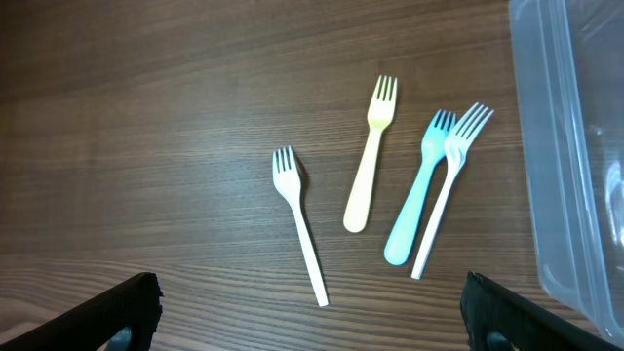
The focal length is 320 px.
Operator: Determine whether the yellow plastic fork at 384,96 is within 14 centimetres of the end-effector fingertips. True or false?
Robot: false
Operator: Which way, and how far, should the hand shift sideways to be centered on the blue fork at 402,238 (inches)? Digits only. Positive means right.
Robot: 3.4
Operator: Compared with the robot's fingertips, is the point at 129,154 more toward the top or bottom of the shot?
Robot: top
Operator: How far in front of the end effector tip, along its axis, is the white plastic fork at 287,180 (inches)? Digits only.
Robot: 8.7
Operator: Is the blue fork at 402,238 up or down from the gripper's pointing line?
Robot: down
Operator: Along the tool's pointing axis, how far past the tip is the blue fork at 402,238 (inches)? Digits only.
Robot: 6.8
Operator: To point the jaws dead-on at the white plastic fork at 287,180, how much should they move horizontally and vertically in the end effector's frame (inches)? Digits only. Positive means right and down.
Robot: (-1.0, 3.0)
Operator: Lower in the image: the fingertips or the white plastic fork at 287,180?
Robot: the fingertips
